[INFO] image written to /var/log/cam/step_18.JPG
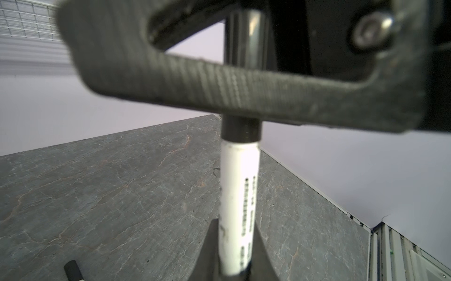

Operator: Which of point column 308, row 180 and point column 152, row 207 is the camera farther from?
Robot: point column 308, row 180
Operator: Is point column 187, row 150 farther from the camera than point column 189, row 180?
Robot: Yes.
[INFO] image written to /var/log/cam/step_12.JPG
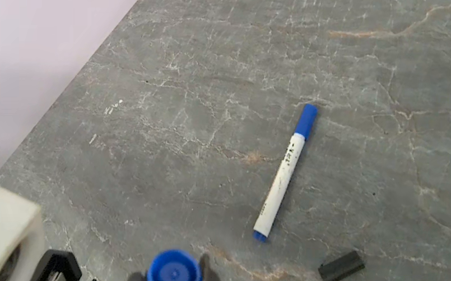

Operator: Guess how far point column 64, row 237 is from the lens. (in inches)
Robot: 20
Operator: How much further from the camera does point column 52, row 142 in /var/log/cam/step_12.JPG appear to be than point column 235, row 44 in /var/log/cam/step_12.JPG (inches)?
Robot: 4
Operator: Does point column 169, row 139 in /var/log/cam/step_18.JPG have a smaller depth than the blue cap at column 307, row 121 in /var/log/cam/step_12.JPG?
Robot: No.
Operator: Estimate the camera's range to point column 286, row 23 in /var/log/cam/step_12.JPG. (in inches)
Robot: 19
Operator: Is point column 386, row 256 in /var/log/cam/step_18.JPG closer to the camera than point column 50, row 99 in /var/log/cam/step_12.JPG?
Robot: Yes.
